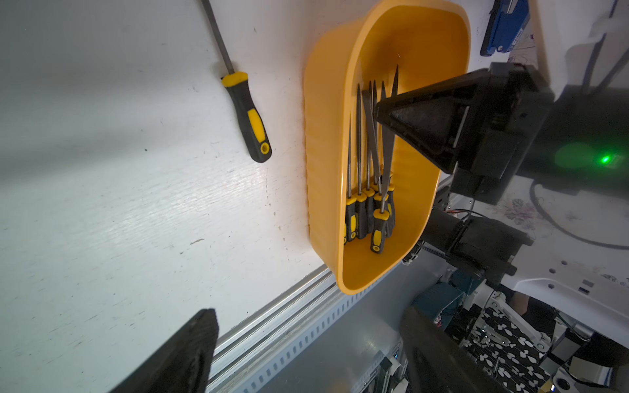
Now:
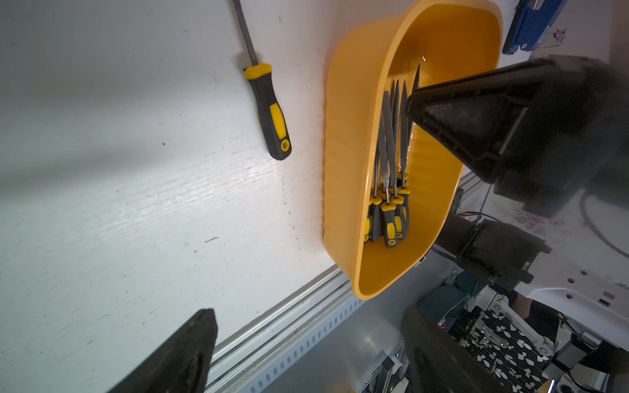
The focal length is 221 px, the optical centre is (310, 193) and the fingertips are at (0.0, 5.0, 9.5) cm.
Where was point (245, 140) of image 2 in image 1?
[227, 145]
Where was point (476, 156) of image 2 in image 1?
[436, 151]
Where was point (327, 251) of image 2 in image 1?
[314, 250]
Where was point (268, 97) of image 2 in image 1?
[246, 103]
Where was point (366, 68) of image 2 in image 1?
[335, 74]
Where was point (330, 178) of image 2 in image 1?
[313, 178]
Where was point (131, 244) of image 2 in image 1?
[117, 246]
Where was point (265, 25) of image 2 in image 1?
[240, 36]
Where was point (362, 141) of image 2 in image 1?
[336, 142]
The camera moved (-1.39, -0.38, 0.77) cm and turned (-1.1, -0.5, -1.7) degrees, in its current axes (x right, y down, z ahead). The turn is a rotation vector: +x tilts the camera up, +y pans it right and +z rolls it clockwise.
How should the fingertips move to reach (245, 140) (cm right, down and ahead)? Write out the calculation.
Match in image 1: (227, 145)
Lens distortion: small
With the camera's turn undone = (227, 145) rotated by (1.1, 0.5, 1.7) degrees = (230, 138)
Parallax in x = 230 - 245 = -15 px
Pixels from centre = 230 - 310 = -80 px
Depth = (focal length · move right - pixels from centre · move ahead) / parallax = (221 · (-1.39) - (-80) · 0.77) / (-15) = (-307.19 - (-61.6)) / (-15) = -245.59 / (-15) = 16.4 cm
Right of the camera ≈ -4.8 cm
Down from the camera ≈ -3.6 cm
Offset = (right, down, depth) - fingertips = (-4.8, -3.6, 16.4) - (0.0, 5.0, 9.5) = (-4.8, -8.6, 6.9) cm
Is that point where the fingertips would close? no
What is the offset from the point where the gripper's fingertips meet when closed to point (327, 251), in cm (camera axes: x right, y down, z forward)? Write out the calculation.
Match in image 1: (314, 250)
Lens distortion: small
With the camera's turn undone = (314, 250) rotated by (1.1, 0.5, 1.7) degrees = (314, 246)
Parallax in x = 314 - 327 = -13 px
Pixels from centre = 314 - 310 = 4 px
Depth = (focal length · move right - pixels from centre · move ahead) / parallax = (221 · (-1.39) - 4 · 0.77) / (-13) = (-307.19 - 3.08) / (-13) = -310.27 / (-13) = 23.9 cm
Right of the camera ≈ 1.8 cm
Down from the camera ≈ 5.9 cm
Offset = (right, down, depth) - fingertips = (1.8, 5.9, 23.9) - (0.0, 5.0, 9.5) = (1.8, 0.9, 14.4) cm
Is that point where the fingertips would close? no
